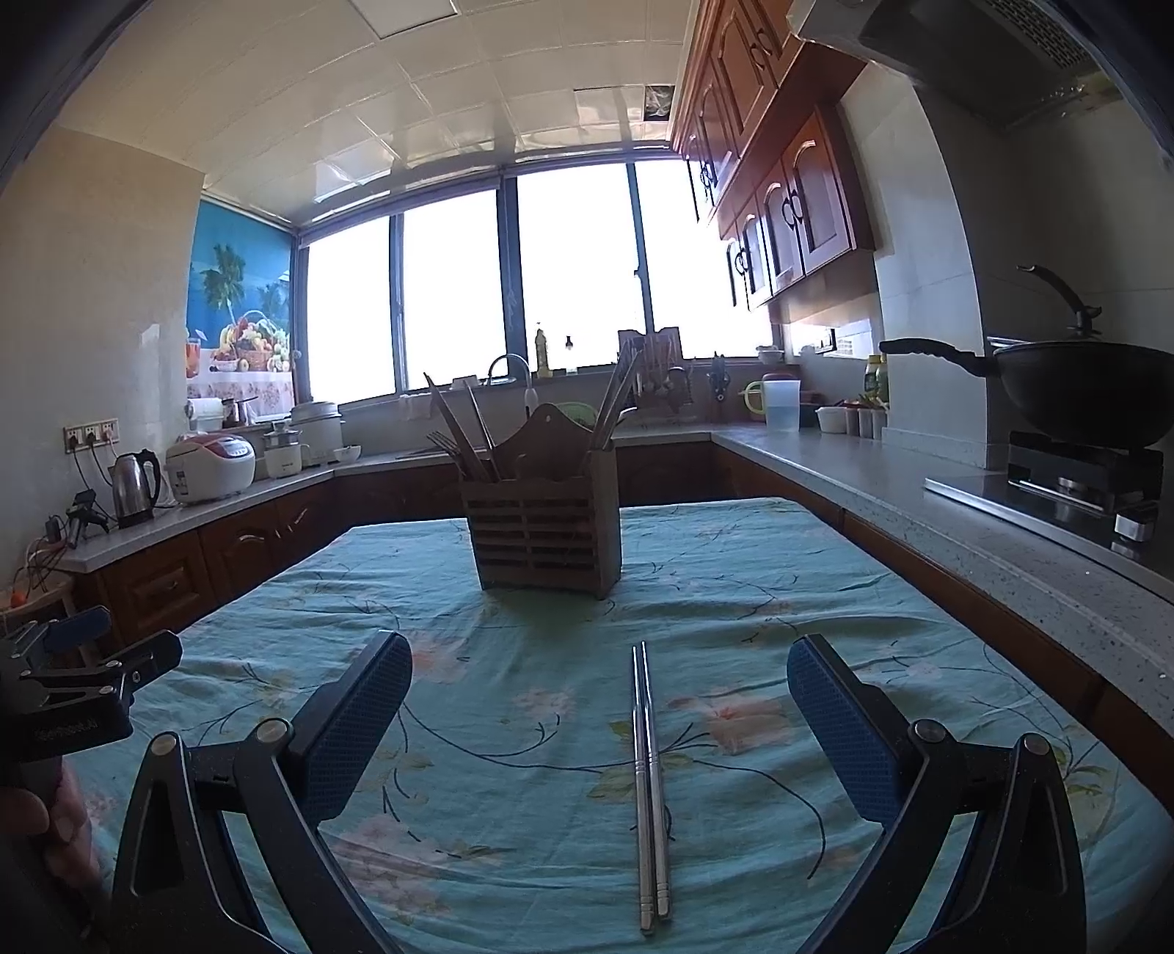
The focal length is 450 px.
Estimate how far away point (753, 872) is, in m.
0.123
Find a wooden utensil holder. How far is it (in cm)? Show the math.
Location: (548, 534)
Endpoints: (471, 537), (618, 522)
Apparent span = sqrt((618 - 471)^2 + (537 - 522)^2) = 148 px
Physical span: about 14.4 cm
Depth = focal length * physical span / apparent span = 450 * 14.4 / 148 = 43.8 cm
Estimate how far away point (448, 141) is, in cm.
169.2
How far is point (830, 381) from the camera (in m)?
1.776
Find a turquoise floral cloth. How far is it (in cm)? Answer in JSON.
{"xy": [486, 823], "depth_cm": 16.5}
